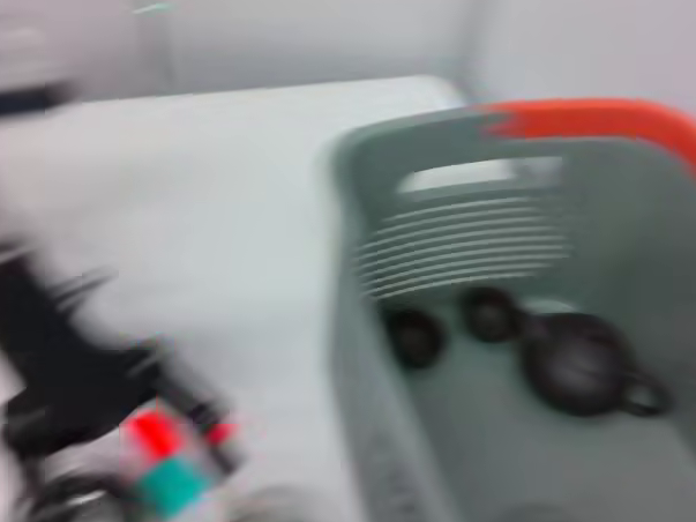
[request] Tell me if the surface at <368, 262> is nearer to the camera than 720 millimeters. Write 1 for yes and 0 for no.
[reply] 1
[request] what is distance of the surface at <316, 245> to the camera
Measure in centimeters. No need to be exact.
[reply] The z-distance from the camera to the surface at <316, 245> is 60 centimeters.
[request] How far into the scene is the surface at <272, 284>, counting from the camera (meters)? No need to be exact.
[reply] Along the camera's viewing axis, the surface at <272, 284> is 0.57 meters out.
